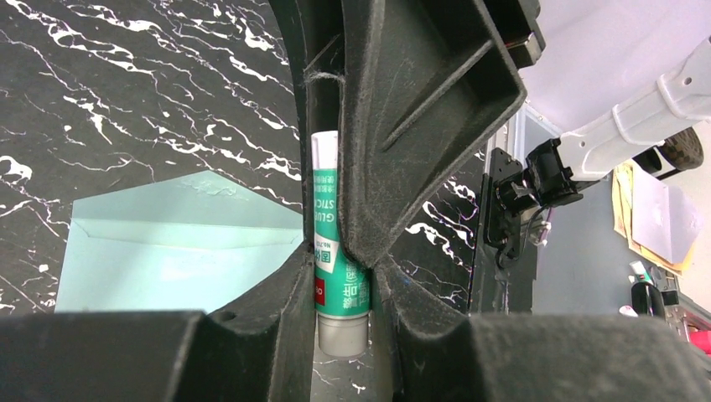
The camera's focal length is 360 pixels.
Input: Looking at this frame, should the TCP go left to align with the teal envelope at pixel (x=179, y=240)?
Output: yes
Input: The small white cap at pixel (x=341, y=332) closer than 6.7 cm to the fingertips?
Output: yes
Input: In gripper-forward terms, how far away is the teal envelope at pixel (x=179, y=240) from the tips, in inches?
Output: 4.6 in
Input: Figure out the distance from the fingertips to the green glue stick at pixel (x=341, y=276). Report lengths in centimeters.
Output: 3.4 cm
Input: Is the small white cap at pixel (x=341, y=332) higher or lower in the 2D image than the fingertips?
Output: lower
